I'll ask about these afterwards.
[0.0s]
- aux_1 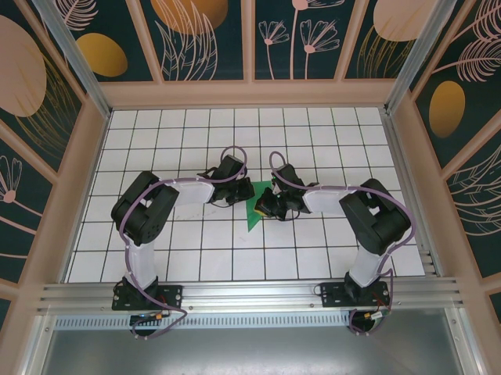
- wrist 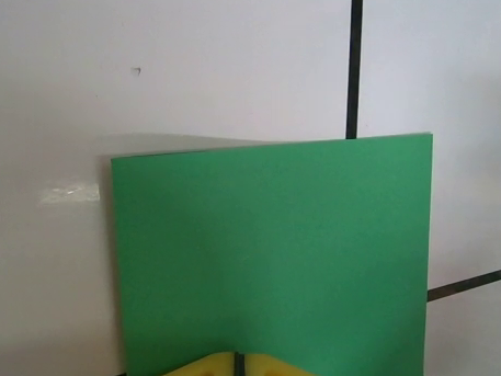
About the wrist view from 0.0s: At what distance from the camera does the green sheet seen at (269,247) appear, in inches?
From the look of it, the green sheet seen at (269,247) is 3.8 inches from the camera.

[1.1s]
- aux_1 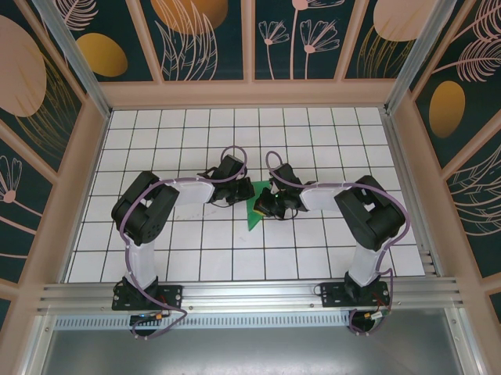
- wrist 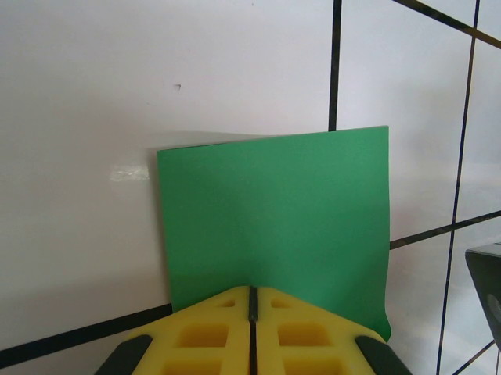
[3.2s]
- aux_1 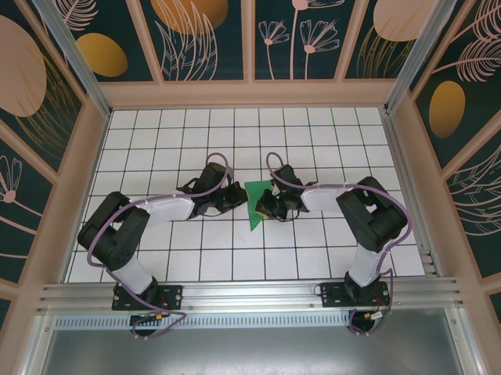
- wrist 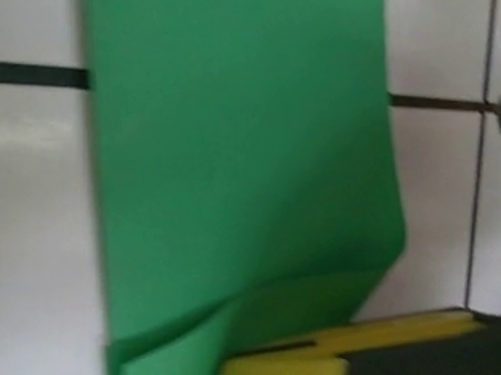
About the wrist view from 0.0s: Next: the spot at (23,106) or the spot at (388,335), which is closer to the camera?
Weighing the spot at (23,106) against the spot at (388,335) for camera distance, the nearer is the spot at (23,106).

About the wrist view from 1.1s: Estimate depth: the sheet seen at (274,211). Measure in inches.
The z-distance from the camera to the sheet seen at (274,211) is 3.8 inches.

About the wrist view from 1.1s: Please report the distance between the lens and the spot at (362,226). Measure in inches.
The spot at (362,226) is at a depth of 4.8 inches.

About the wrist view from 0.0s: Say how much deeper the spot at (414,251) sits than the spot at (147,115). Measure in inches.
The additional distance from the camera to the spot at (414,251), beyond the spot at (147,115), is 1.9 inches.

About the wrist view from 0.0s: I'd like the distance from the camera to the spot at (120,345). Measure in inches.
The camera's distance to the spot at (120,345) comes out to 3.1 inches.

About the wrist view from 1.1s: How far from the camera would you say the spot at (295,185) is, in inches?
The spot at (295,185) is at a depth of 3.9 inches.

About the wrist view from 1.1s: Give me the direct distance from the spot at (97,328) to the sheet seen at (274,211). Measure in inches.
Taking depth into account, the spot at (97,328) and the sheet seen at (274,211) are 2.2 inches apart.

